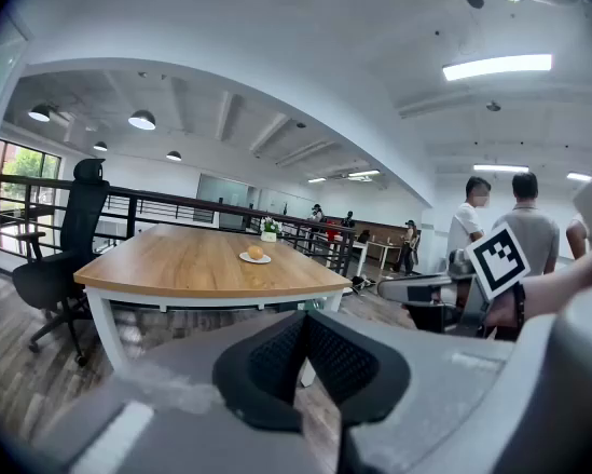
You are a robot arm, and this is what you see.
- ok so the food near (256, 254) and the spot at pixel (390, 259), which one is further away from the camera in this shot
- The spot at pixel (390, 259)
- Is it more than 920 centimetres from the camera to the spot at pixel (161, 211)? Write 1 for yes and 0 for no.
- 0
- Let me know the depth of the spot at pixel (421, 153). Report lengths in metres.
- 2.940 metres
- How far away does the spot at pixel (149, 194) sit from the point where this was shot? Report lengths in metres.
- 1.017 metres
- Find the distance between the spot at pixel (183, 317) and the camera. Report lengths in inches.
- 44.0 inches
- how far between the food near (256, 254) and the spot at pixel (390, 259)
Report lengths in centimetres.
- 500.6 centimetres
